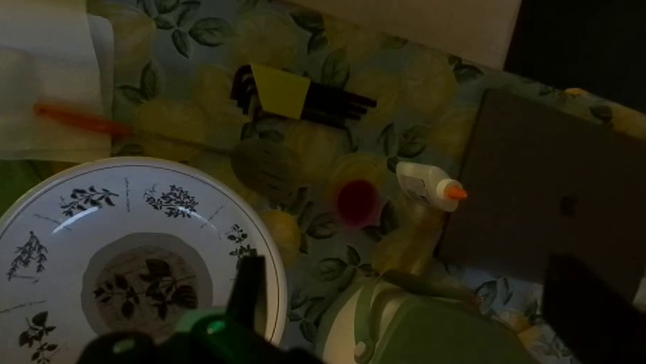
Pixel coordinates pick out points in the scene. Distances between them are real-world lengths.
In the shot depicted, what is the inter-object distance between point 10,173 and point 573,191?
2.465ft

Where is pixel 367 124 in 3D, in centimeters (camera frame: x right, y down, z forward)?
(5.7, -7.4, 68.4)

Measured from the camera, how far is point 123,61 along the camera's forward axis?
0.590 metres

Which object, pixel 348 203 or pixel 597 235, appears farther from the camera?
pixel 597 235

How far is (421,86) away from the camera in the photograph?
0.702m

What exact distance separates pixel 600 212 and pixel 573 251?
7.2 centimetres

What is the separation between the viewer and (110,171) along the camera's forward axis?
0.554 m

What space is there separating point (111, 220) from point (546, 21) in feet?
4.958

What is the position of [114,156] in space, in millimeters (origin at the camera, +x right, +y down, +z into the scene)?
(-241, -29, 597)

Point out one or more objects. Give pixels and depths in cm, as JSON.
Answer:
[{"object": "spatula", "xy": [81, 121], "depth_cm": 57.7}, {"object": "closed laptop", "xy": [562, 192], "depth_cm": 78.3}, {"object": "green-lidded bin", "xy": [455, 348], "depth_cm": 50.3}]

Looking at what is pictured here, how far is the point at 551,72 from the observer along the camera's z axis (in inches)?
66.02

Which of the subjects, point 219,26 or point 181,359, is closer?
point 181,359

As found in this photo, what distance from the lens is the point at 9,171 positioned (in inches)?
22.01

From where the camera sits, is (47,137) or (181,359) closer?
(181,359)

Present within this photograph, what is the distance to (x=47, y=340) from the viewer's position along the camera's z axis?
578mm

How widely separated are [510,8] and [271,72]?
124.9cm

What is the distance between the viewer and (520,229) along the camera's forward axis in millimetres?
770

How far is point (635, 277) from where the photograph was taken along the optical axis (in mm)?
843
